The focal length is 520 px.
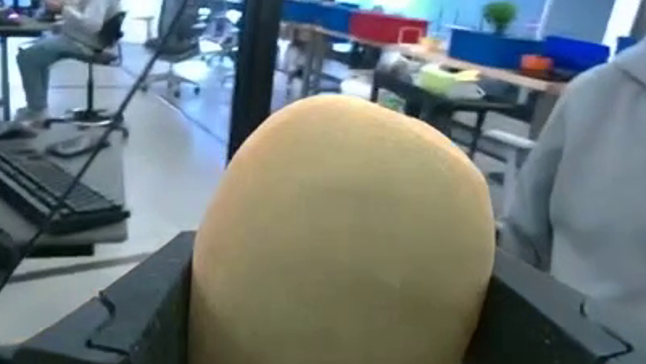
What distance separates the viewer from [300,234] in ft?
0.255

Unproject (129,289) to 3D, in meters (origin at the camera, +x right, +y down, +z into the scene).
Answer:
(-0.029, 0.016, 0.076)

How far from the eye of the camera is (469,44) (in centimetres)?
346.1

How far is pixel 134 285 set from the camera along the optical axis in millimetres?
77

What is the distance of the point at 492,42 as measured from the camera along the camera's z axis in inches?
131.79

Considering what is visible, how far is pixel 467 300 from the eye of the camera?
0.083 meters

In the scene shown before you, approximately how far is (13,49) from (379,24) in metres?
2.689

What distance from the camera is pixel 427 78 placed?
326.5 cm

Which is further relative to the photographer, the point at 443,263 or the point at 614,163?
the point at 614,163

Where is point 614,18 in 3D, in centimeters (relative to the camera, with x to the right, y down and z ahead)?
(271.7, -153.8, 505.3)

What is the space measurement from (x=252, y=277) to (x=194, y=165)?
348.3 centimetres

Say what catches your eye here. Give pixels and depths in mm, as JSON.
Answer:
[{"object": "tan-brown oval fruit", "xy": [343, 250], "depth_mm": 78}]

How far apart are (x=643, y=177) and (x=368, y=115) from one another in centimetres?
63.9

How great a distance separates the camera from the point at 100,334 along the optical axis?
6.3 cm

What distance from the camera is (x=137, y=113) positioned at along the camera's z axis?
4342 mm

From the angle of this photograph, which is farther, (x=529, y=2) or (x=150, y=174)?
(x=529, y=2)

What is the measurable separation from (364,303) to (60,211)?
35.17 inches

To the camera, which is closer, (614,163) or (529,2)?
(614,163)
